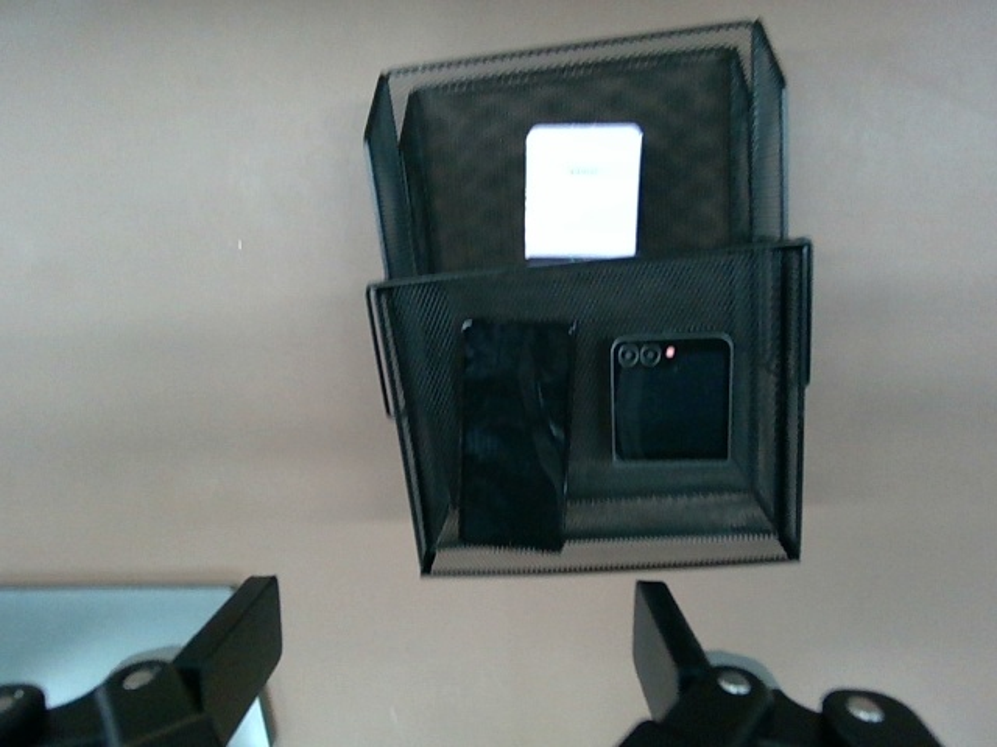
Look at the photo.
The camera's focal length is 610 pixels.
1. How wide does the hand have to open to take the black phone located at (x=670, y=380)? (in inches)
2.7
